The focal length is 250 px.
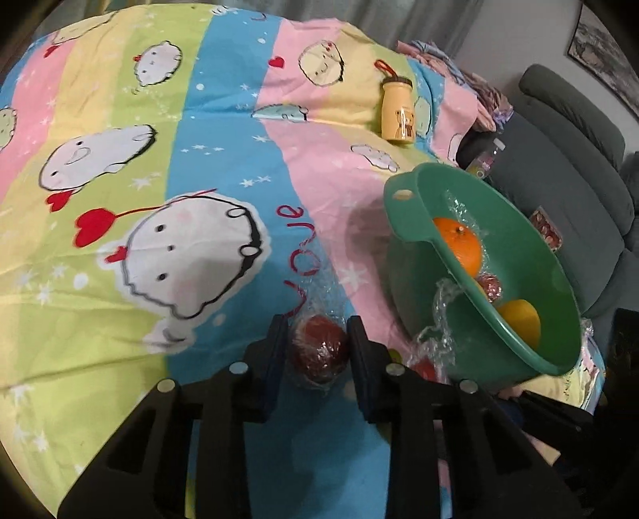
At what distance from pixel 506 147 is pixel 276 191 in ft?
2.47

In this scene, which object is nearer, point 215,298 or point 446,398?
point 446,398

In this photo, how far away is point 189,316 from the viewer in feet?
0.39

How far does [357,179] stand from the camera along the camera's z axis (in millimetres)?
267

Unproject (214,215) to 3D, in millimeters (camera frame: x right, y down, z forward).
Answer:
(-79, -34, 170)

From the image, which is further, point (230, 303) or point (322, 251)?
point (322, 251)

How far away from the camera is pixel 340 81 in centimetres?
35.8

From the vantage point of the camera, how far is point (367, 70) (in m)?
0.37

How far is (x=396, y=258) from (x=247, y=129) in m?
0.27

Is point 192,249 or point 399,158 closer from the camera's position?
point 192,249

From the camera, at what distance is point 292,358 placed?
10.6cm

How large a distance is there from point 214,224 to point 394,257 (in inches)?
5.07

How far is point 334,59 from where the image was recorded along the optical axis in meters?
0.33

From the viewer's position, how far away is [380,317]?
16.1 cm

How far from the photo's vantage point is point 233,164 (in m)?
0.22

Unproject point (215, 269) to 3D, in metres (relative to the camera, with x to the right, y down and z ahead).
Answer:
(-0.065, 0.005, 0.143)

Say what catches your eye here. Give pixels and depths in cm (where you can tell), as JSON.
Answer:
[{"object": "green bowl", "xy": [403, 196], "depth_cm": 13.2}, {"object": "yellow fruit", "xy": [521, 319], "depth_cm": 13.8}, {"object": "cartoon bedsheet", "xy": [199, 159], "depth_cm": 21.1}, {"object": "yellow bear bottle", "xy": [396, 111], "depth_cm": 38.3}, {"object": "grey sofa", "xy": [559, 168]}]

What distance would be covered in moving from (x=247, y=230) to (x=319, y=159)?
14.4 cm
